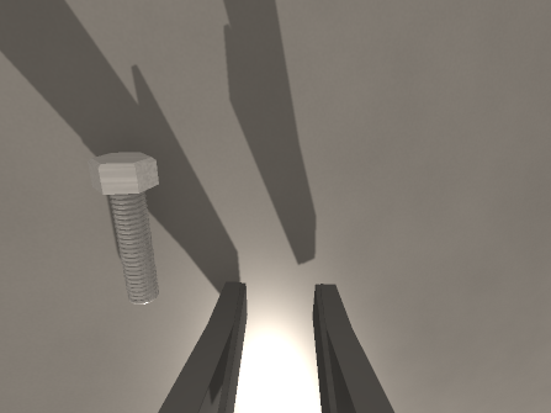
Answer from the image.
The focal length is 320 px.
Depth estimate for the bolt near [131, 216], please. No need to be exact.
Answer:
8 cm
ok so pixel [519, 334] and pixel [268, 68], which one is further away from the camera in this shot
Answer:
pixel [519, 334]
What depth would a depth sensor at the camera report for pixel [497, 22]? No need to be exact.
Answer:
9 cm
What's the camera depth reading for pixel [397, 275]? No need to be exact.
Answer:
12 cm
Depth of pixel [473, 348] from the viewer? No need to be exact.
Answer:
14 cm
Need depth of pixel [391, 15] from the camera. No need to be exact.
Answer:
8 cm
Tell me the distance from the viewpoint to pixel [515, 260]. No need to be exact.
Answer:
13 cm
